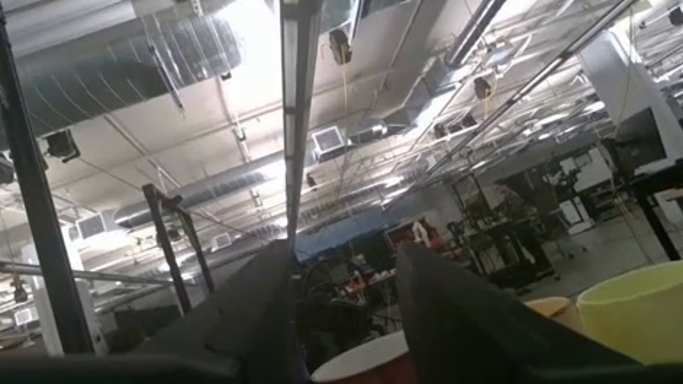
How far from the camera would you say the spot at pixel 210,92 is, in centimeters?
301.2
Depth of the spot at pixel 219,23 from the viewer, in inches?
75.8
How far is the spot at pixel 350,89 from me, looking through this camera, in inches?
152.8
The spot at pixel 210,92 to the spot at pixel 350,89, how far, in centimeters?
128.1
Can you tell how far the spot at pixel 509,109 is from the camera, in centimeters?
487.4
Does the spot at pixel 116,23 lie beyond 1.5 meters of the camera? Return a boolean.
True
